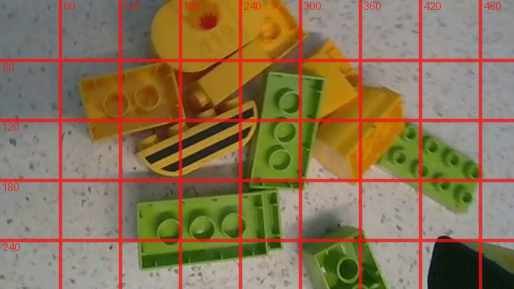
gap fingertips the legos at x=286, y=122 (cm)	16
